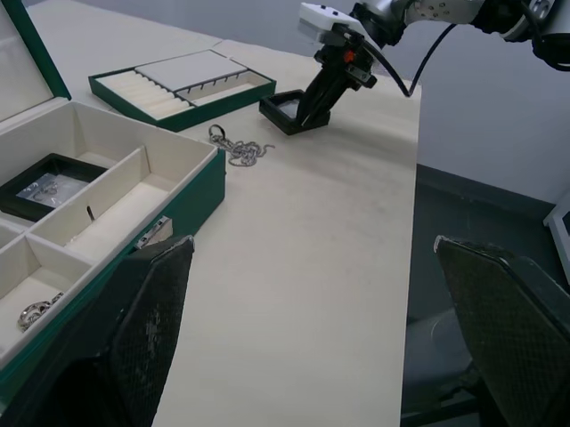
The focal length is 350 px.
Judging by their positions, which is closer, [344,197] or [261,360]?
[261,360]

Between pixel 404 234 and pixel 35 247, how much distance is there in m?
0.301

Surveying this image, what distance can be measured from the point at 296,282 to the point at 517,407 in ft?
0.704

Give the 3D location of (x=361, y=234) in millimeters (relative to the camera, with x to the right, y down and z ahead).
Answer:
(70, 21, 328)

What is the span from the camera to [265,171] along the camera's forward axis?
0.388 meters

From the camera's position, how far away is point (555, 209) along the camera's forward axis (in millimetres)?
1433

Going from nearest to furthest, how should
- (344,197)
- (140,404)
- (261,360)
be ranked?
(140,404)
(261,360)
(344,197)

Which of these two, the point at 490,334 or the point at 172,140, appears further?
the point at 172,140

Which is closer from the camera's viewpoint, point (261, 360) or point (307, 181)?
point (261, 360)

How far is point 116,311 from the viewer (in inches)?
2.41

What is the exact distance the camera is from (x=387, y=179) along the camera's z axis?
1.306 ft

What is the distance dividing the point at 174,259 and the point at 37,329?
0.444 ft

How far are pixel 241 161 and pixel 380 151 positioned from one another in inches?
6.98

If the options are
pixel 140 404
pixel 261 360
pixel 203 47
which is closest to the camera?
pixel 140 404

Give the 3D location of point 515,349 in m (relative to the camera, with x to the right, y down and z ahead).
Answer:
(0.046, 0.027, 0.069)

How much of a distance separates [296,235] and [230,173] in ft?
0.359

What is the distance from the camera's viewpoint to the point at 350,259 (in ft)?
0.993

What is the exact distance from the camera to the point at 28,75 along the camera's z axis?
0.310 m

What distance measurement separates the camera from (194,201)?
11.00 inches

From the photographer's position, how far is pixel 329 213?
345mm

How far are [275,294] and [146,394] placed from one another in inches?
8.07

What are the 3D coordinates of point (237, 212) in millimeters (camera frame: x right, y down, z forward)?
(-46, 0, 333)

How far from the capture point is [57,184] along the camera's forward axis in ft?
1.008
